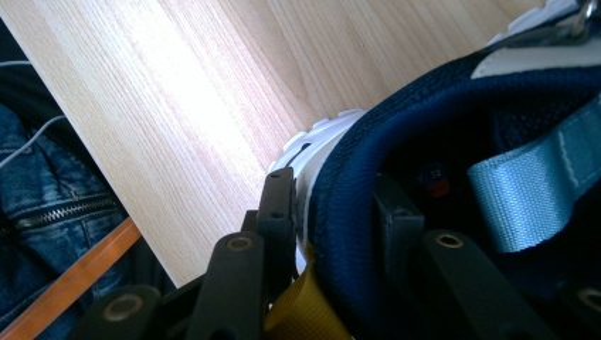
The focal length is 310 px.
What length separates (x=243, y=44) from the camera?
0.526 feet

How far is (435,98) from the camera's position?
7.6 cm

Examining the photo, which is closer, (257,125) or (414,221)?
(414,221)

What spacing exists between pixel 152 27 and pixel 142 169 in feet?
0.254

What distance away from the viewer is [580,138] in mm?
83

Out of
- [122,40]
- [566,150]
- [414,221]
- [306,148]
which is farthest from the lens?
[122,40]

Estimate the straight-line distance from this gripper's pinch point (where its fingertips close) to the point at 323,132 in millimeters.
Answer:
47

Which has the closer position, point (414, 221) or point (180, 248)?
point (414, 221)

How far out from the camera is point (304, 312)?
0.205 feet

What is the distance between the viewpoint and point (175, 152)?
0.559 ft

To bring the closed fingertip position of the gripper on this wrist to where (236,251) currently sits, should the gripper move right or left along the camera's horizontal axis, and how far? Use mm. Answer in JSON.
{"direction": "left", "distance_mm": 23}

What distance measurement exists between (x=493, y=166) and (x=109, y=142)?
186 millimetres

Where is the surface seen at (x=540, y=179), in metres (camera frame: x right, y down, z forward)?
(0.076, 0.003, 0.096)

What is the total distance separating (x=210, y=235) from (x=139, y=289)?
4.60 inches

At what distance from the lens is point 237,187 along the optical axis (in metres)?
0.169

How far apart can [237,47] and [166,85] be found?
0.145 ft

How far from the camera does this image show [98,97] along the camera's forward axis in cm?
17.1

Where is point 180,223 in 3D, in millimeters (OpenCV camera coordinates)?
(-67, 30, 175)

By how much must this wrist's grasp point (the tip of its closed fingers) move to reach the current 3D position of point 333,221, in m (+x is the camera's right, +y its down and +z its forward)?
(-0.001, 0.004, -0.040)

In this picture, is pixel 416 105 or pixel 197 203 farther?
pixel 197 203

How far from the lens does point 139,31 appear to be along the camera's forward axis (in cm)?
16.5

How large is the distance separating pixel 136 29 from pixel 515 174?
187 mm

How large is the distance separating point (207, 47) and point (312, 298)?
14.4 cm

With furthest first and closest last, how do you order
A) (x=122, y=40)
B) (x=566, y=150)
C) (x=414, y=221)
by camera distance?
1. (x=122, y=40)
2. (x=566, y=150)
3. (x=414, y=221)

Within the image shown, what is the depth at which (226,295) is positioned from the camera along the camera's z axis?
5.5cm

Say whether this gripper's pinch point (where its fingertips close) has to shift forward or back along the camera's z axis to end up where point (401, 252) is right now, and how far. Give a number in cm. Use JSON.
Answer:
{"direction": "back", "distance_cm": 3.8}

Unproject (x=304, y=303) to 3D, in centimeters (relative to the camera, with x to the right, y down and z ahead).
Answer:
(0.1, 2.7, 6.3)
